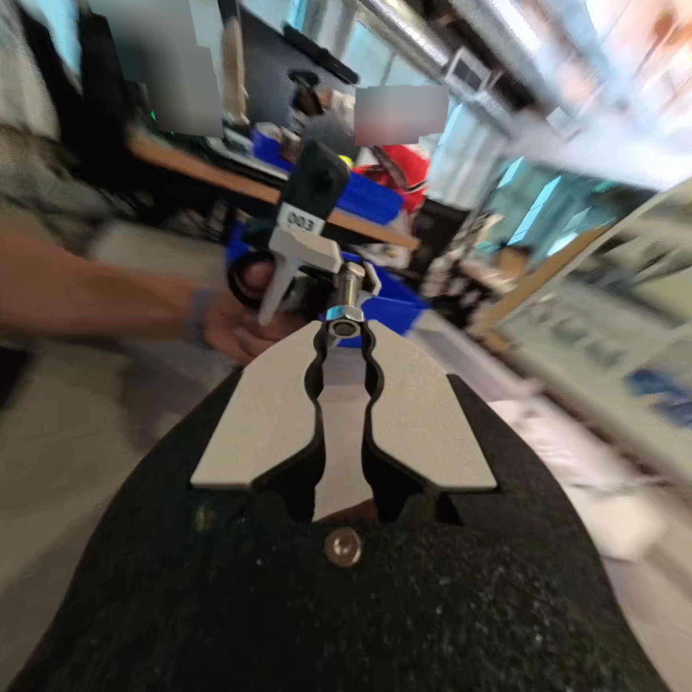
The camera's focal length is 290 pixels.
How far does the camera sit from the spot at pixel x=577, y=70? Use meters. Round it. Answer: 3.5
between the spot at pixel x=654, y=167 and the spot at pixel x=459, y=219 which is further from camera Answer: spot at pixel x=654, y=167
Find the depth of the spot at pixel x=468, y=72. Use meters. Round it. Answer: 4.2
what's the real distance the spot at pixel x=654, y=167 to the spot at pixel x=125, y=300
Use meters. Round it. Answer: 6.0
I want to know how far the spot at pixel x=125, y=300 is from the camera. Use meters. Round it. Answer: 0.3
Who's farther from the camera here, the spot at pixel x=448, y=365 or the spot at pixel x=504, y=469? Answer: spot at pixel x=448, y=365
